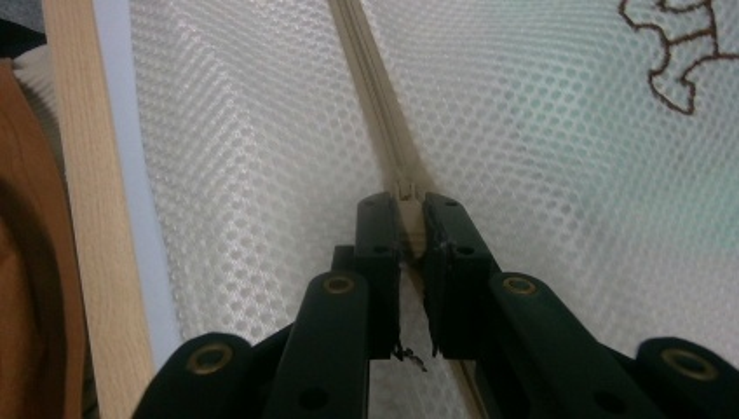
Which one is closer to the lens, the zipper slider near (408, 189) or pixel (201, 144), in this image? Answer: zipper slider near (408, 189)
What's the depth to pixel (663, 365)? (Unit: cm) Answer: 5.5
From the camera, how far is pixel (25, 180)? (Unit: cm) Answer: 18.0
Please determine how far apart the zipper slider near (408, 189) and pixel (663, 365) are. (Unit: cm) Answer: 6.7
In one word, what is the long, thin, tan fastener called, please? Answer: Zipper
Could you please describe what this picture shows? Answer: A black two-fingered gripper is at the zipper of a white mesh fabric item, with a light wooden edge on the left and brown stitching at the top right.
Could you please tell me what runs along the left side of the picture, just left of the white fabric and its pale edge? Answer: A light wooden strip
